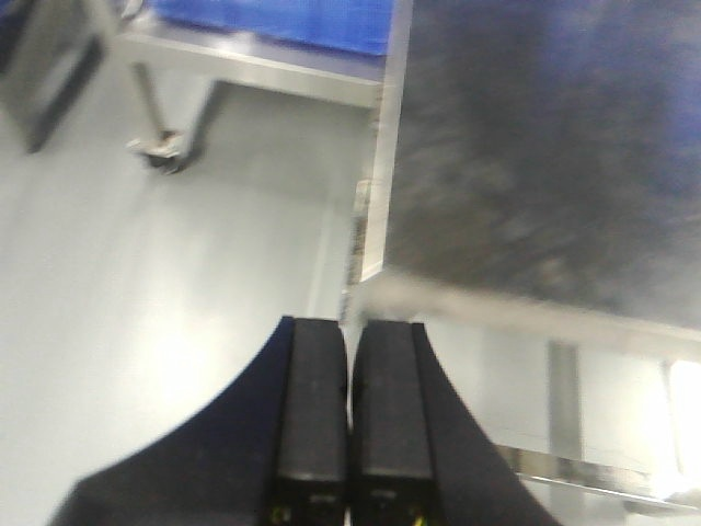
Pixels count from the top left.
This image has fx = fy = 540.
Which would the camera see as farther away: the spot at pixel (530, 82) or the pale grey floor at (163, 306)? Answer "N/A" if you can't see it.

The pale grey floor at (163, 306).

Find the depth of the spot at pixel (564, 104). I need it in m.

0.367 metres.

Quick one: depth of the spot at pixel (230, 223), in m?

1.141 metres.

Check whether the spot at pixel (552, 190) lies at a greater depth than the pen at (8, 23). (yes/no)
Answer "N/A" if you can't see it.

N/A

